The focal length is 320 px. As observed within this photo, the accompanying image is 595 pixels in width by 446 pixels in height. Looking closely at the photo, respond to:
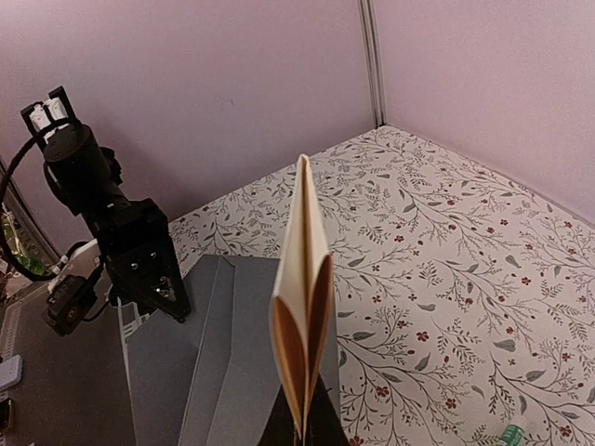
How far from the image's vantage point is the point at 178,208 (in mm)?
794

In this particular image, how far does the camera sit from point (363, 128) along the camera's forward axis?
965 millimetres

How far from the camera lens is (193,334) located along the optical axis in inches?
9.42

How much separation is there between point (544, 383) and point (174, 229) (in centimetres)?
76.7

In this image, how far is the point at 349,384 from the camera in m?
0.364

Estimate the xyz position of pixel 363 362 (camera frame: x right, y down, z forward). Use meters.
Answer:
(0.086, 0.186, 0.382)

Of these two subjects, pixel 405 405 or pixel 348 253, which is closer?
pixel 405 405

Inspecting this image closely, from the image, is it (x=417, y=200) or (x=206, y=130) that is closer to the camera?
(x=417, y=200)

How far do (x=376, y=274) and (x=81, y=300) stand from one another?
16.31 inches

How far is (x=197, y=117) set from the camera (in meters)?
0.706

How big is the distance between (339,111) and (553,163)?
0.598m

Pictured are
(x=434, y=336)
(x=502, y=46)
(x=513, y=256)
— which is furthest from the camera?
(x=502, y=46)

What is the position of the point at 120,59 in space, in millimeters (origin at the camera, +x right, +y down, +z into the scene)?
(-385, -348, 550)

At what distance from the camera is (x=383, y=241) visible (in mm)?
547

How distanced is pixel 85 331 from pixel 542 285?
0.822 meters

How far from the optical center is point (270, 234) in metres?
0.625

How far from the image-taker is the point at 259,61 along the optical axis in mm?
710

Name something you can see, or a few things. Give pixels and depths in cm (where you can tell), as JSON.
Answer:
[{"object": "envelope", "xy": [218, 372], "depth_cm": 21.4}, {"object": "letter", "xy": [302, 297]}]
